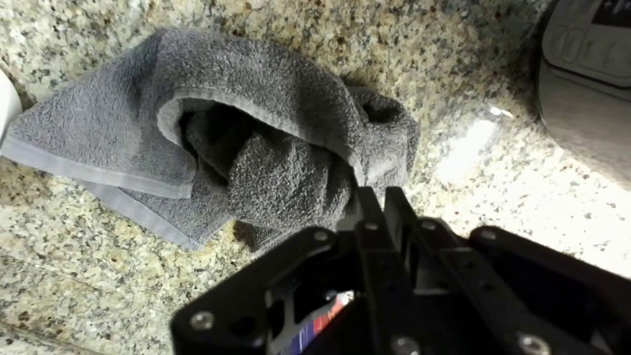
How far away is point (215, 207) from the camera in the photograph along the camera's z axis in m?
0.399

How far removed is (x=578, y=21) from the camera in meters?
0.237

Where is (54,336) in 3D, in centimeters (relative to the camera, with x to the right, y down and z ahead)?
(-28.2, 16.9, 38.8)

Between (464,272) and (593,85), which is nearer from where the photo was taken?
(464,272)

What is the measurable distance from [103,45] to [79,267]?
0.905 ft

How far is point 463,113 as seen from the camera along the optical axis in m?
0.359

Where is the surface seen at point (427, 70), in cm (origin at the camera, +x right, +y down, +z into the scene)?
(10.3, -10.1, 33.9)

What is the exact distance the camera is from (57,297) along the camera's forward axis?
0.421 meters

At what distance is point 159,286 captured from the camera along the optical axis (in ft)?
1.502

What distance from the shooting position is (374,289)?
3.49 inches

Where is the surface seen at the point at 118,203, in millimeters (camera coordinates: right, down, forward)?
(-217, 27, 393)

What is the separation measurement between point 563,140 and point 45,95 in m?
0.473

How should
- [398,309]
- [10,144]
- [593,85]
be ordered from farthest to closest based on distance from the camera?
1. [10,144]
2. [593,85]
3. [398,309]

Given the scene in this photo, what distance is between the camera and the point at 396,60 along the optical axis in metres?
0.334

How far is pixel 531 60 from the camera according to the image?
1.102ft

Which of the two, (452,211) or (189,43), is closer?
(189,43)

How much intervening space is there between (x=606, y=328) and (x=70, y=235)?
487 millimetres

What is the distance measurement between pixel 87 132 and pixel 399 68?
11.17 inches

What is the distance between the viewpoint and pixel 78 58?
329 mm

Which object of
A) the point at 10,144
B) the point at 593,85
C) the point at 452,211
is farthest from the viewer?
the point at 452,211

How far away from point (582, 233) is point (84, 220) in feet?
1.902

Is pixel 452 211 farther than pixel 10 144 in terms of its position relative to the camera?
Yes

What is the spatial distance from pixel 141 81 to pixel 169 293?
0.944ft
